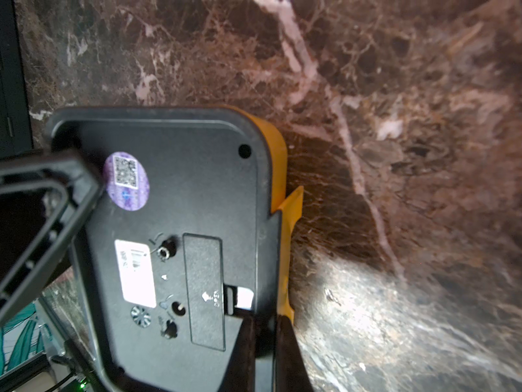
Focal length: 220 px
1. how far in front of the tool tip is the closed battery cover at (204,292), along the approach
The closed battery cover at (204,292) is 11 millimeters ahead.
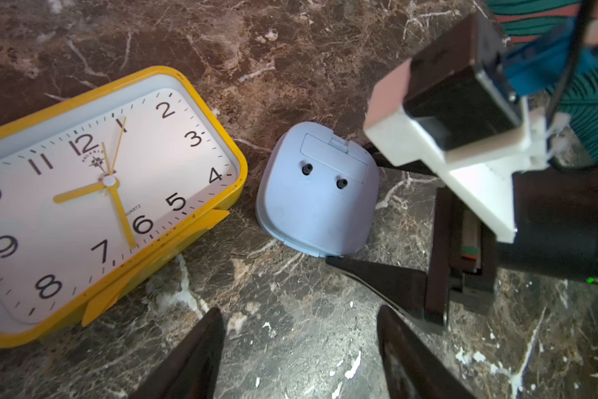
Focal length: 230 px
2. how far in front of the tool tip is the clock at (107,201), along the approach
The clock at (107,201) is 57 millimeters ahead.
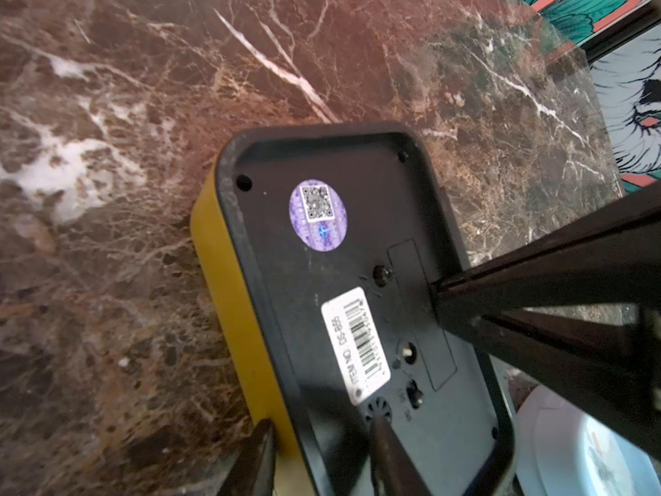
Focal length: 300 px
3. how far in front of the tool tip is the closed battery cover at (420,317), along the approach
The closed battery cover at (420,317) is 36 millimeters ahead.
